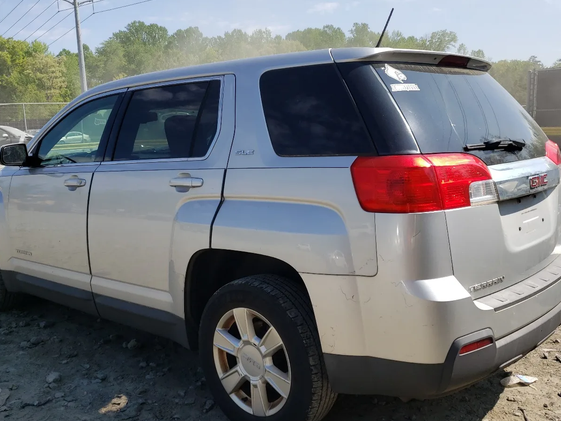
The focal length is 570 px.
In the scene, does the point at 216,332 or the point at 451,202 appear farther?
the point at 216,332

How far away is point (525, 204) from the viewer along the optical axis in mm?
2788

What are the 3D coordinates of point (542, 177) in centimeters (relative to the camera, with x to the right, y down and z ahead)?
(131, -16, 292)

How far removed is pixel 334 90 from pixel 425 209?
732mm

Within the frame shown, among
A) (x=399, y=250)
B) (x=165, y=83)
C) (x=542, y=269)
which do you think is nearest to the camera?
(x=399, y=250)

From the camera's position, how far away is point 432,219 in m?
2.35

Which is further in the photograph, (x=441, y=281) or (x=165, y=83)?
(x=165, y=83)

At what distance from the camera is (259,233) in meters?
2.74

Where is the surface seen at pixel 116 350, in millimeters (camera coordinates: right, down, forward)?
(-1219, 1043, 4192)

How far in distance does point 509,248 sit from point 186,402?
2029 millimetres

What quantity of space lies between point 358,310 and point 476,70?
62.7 inches

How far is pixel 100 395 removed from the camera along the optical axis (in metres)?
3.52

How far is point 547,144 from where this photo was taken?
10.8 feet

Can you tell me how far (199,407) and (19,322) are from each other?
2285 mm

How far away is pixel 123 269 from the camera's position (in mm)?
3552

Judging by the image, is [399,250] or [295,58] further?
[295,58]

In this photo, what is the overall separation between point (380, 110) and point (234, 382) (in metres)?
1.57

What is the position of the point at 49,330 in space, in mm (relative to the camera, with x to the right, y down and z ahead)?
(-1897, 985, 4626)

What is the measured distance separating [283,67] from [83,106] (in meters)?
1.91

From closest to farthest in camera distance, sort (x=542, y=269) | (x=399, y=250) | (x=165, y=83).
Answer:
(x=399, y=250)
(x=542, y=269)
(x=165, y=83)

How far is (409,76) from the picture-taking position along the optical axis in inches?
108

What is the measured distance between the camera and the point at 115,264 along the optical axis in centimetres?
361

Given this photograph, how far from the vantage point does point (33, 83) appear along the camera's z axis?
76232 millimetres
